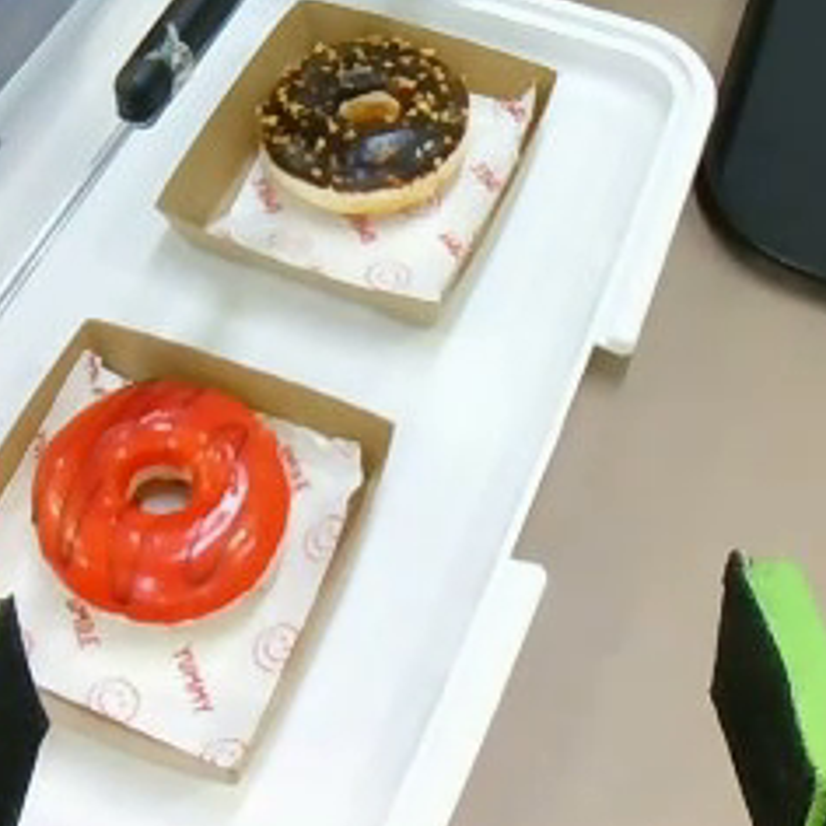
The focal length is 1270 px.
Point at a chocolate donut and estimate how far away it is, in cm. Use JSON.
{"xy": [365, 120], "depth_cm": 55.2}
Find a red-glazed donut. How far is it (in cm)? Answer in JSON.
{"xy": [148, 565], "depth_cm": 41.8}
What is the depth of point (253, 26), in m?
0.62
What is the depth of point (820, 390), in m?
0.49
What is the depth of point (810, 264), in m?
0.52
